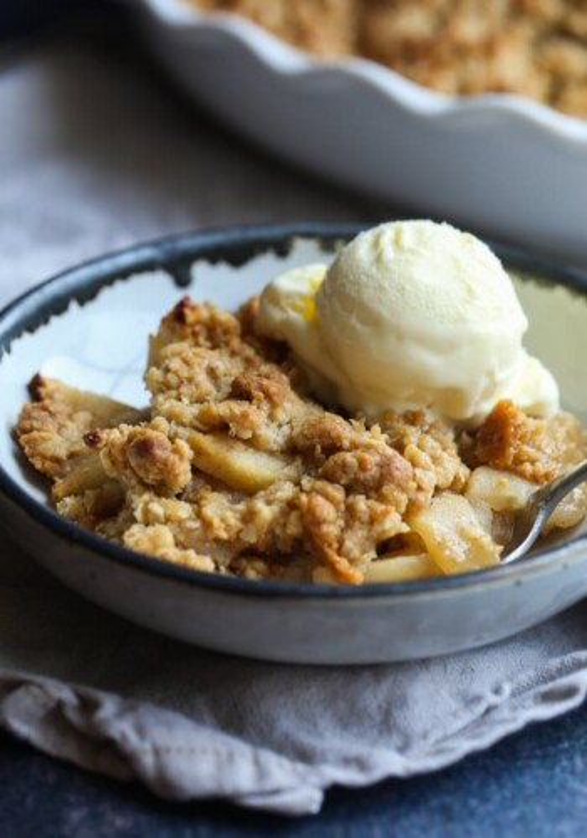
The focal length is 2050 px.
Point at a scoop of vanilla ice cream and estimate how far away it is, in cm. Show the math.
Pixel: (410, 325)
Edge pixels: (265, 292), (550, 376)
Apparent size = √((550 − 265)² + (376 − 292)²) = 297 px
Physical size ≈ 7.0 cm
Distance from the camera = focal length × physical size / apparent size = 2050 × 7.0 / 297 = 48.3 cm
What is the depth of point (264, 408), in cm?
47.1
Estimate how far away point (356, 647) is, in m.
0.43
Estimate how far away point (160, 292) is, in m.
0.54
